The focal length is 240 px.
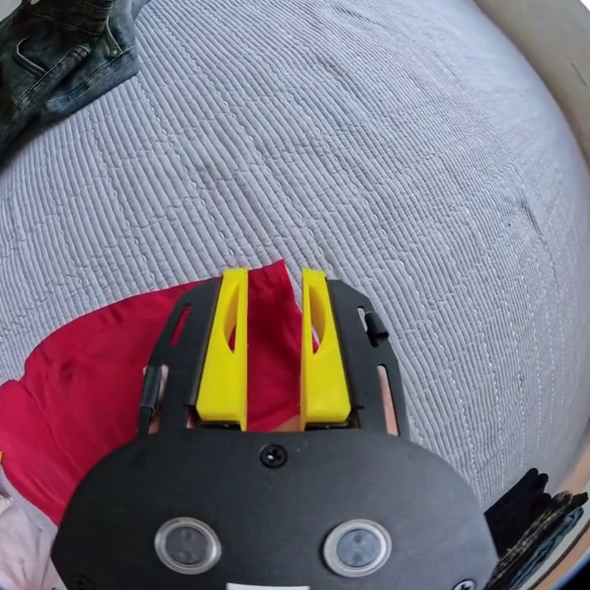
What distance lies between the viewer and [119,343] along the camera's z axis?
0.704ft

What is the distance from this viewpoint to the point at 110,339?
0.699 feet

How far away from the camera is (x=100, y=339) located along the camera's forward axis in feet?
0.692

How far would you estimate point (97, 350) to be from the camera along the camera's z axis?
0.208 metres

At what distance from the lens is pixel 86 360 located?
204 millimetres
